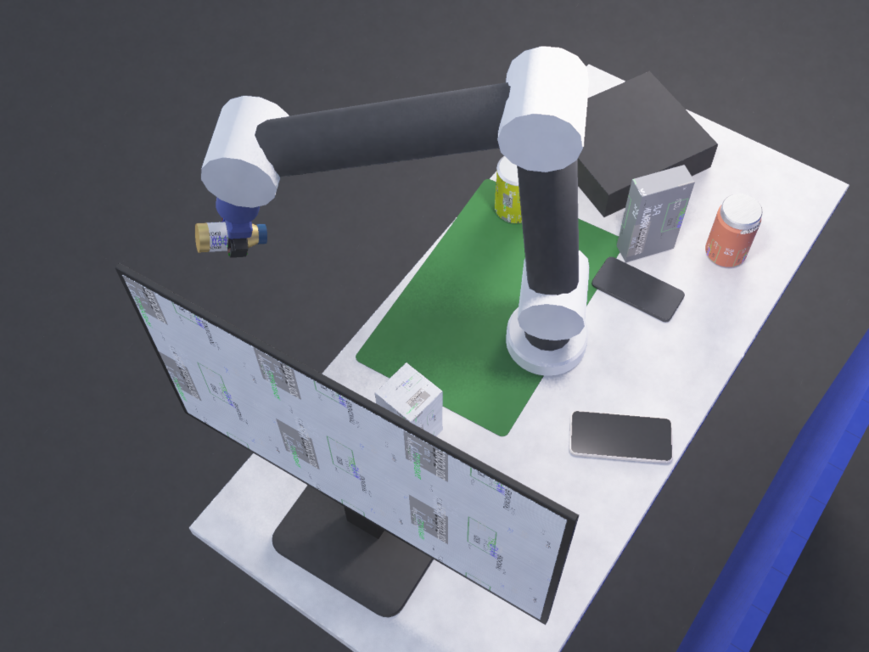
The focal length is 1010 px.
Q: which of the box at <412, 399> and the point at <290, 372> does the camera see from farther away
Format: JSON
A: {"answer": "box at <412, 399>"}
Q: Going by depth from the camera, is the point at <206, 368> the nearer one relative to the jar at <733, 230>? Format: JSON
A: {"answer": true}
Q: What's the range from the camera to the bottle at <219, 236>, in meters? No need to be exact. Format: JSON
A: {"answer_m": 1.5}
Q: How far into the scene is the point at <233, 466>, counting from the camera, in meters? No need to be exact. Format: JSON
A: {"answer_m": 2.4}
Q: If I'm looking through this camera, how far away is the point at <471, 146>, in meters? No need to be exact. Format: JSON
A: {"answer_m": 1.2}
